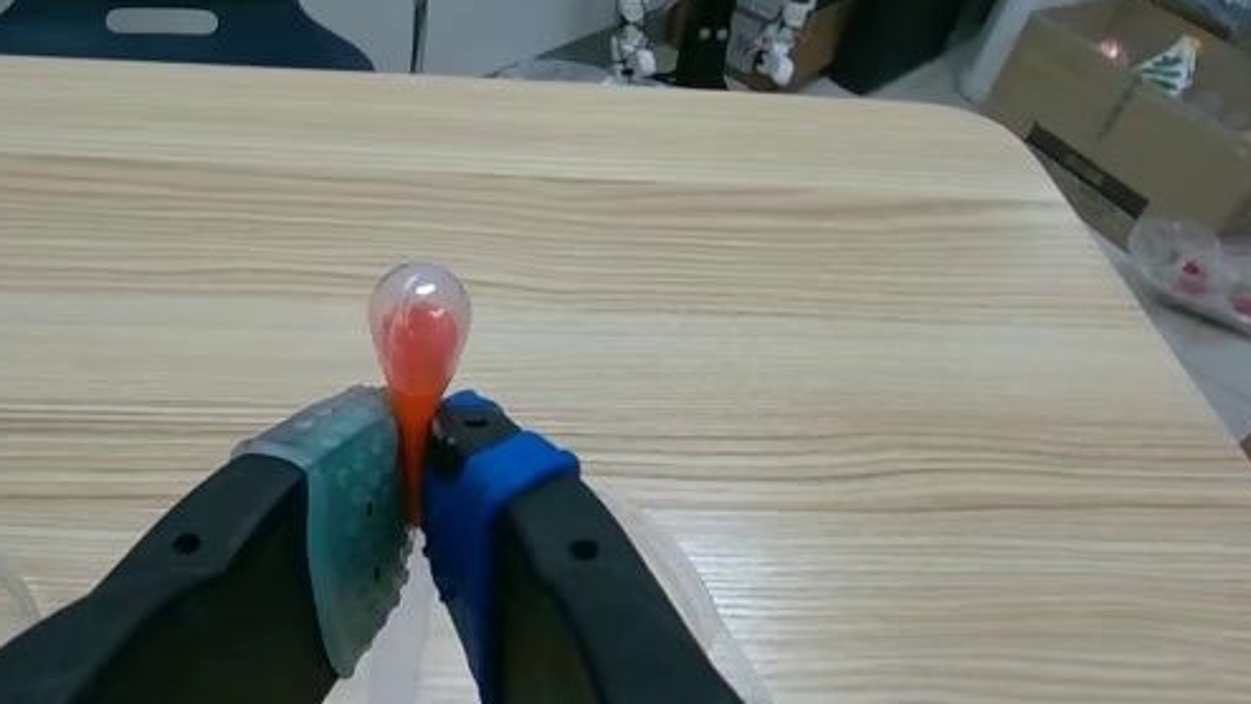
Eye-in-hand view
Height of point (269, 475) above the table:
151 mm
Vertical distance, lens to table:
232 mm
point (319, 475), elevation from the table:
148 mm
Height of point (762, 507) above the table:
0 mm
